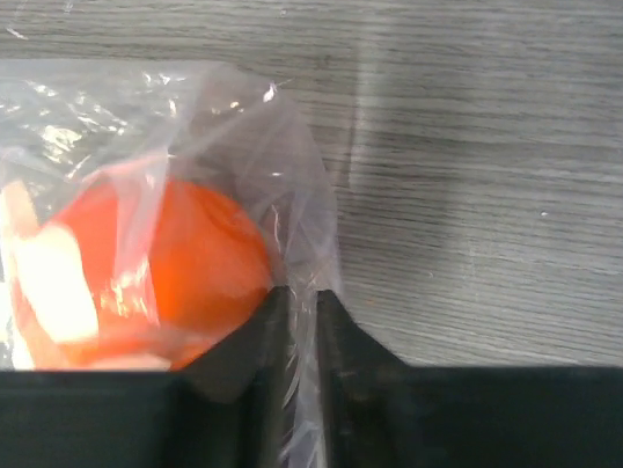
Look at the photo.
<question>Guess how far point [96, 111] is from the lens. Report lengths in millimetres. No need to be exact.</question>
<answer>Roughly 168 millimeters.</answer>
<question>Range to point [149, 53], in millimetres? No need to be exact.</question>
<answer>Approximately 163 millimeters.</answer>
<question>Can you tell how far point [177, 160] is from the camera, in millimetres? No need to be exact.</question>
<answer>Looks like 153 millimeters.</answer>
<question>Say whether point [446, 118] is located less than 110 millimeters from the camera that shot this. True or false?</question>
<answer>false</answer>
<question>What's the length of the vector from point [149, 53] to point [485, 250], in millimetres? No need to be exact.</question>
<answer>~138 millimeters</answer>
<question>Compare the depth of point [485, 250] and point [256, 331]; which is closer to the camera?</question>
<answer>That would be point [256, 331].</answer>
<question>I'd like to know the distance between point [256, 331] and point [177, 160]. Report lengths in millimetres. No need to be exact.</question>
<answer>Around 76 millimeters.</answer>
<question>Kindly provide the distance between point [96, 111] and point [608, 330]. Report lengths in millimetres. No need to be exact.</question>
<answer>I get 199 millimeters.</answer>
